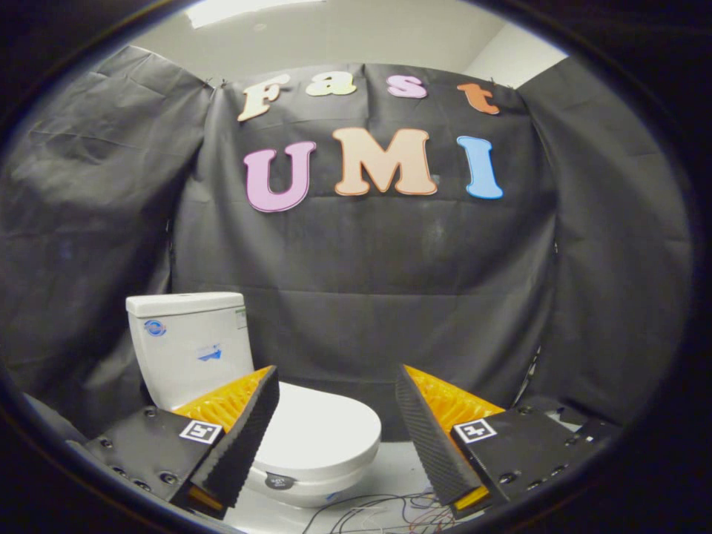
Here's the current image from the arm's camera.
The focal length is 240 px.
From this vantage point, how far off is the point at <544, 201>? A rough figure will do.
It's roughly 0.76 m from the lens.

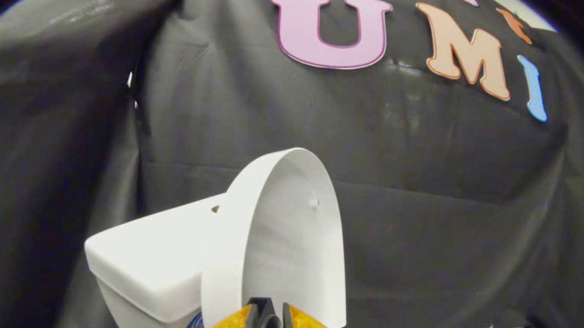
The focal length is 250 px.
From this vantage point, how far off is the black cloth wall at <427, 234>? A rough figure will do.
It's roughly 0.60 m from the lens.

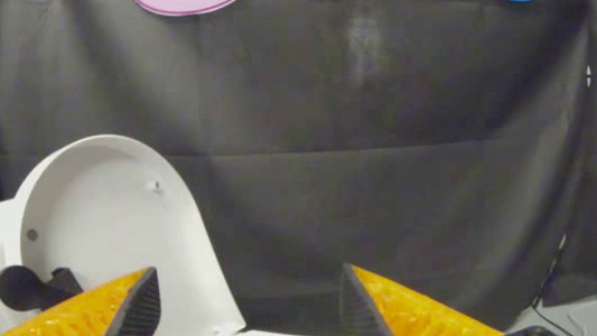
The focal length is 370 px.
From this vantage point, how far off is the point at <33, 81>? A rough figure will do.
It's roughly 0.63 m from the lens.

